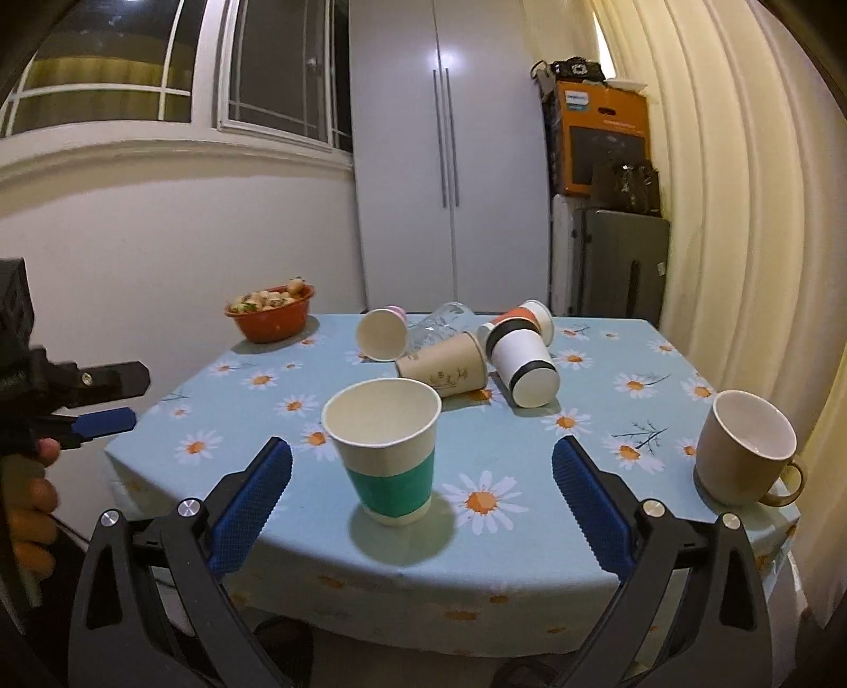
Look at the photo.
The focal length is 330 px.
Does the teal cup located at (x=389, y=454) measure wider than 40 millimeters across? Yes or no? Answer: Yes
Does the teal cup located at (x=389, y=454) or the brown cup located at (x=448, y=367) sit farther from the camera? Answer: brown cup
What depth would a depth sensor at the camera report for the white cup located at (x=523, y=363)? (in mm) Just the number. Answer: 320
